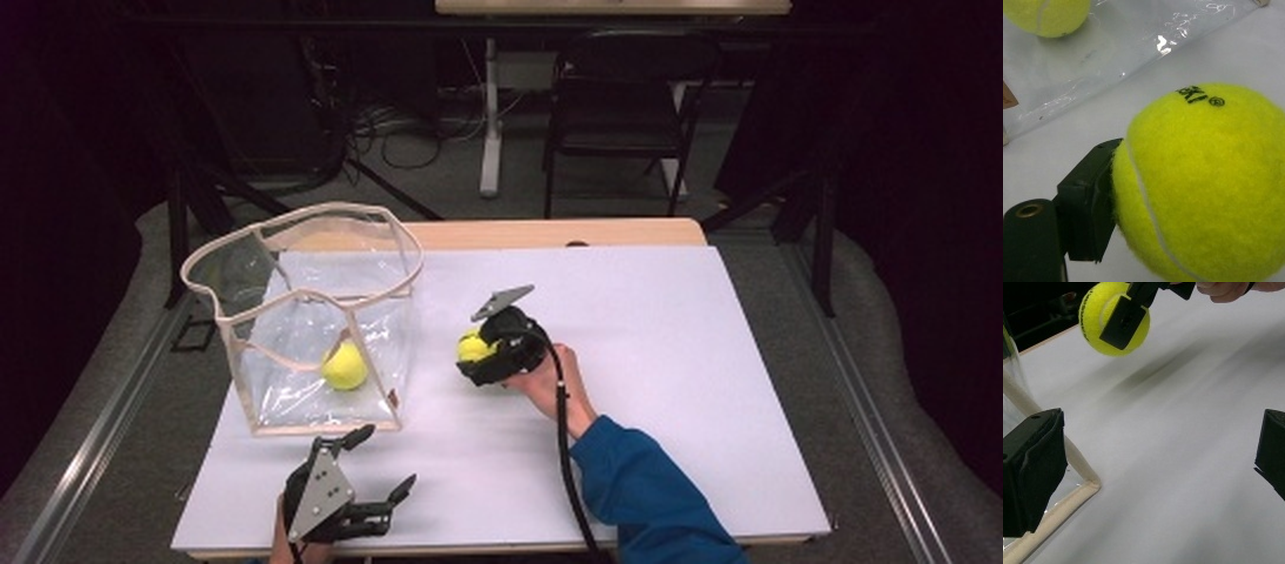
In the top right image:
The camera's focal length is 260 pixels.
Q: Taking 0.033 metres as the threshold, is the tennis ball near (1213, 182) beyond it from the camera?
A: yes
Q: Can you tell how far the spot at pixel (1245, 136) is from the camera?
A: about 0.060 metres
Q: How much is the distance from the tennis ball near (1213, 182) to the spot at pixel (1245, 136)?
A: about 0.014 metres
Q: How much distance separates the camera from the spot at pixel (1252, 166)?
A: about 0.058 metres
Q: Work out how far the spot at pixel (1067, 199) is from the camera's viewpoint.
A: about 0.071 metres
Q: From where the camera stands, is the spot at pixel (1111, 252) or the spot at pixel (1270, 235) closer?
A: the spot at pixel (1270, 235)
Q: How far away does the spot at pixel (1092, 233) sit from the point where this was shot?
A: about 0.072 metres
